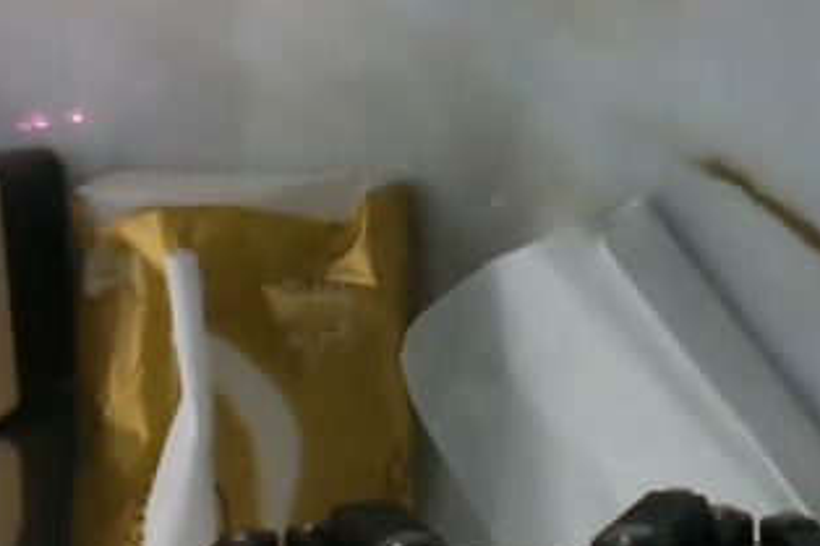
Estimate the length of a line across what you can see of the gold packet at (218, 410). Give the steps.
True size ≈ 8.6 cm
Edge pixels: (79, 410), (408, 410)
Size in the image = 408 - 79 = 329 px
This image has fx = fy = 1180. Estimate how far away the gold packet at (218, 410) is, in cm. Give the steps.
Depth = focal length * true size / size in the image = 1180 * 8.6 / 329 = 30.8 cm
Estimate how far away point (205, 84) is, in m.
0.347
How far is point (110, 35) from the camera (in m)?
0.347
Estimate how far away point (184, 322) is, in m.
0.270
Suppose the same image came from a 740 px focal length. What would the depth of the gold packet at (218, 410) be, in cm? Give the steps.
Depth = focal length * true size / size in the image = 740 * 8.6 / 329 = 19.3 cm
